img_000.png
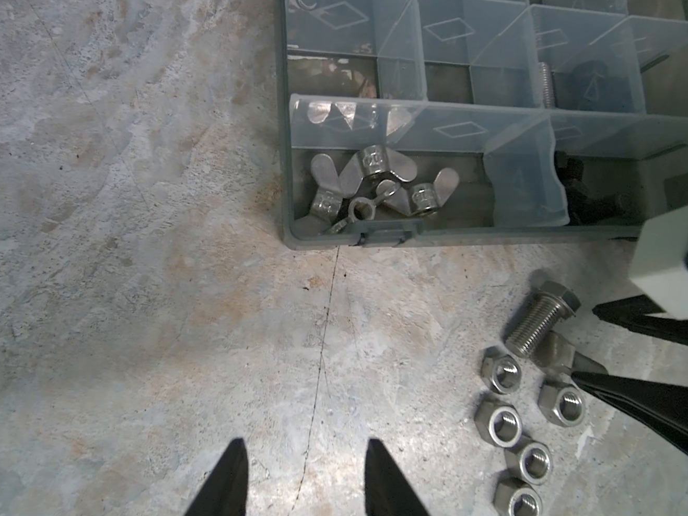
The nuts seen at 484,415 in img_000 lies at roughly 23.5 centimeters from the camera.
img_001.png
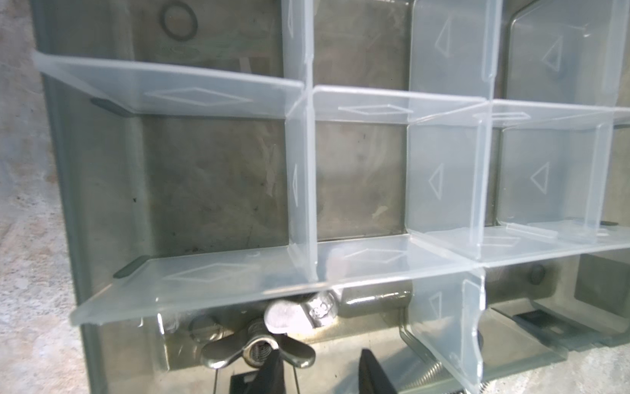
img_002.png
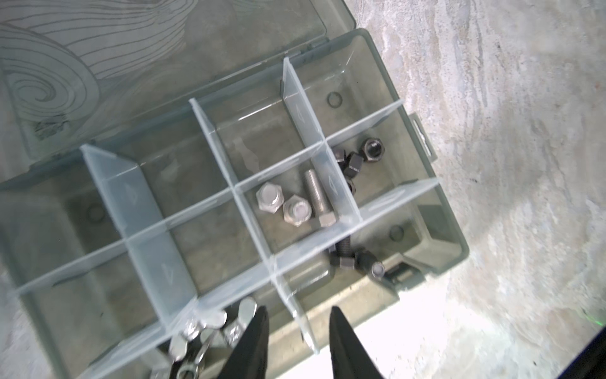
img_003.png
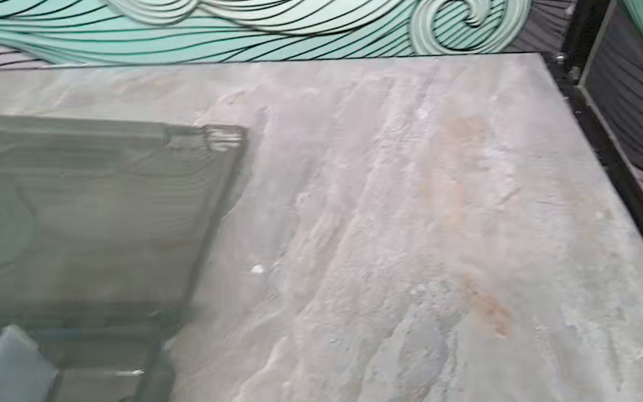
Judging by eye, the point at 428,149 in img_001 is 13.6 centimeters from the camera.
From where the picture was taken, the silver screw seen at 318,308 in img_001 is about 13.3 centimeters away.
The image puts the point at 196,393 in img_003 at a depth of 31.3 centimeters.
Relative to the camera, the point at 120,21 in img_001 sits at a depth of 11.9 centimeters.
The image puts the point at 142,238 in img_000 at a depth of 19.5 centimeters.
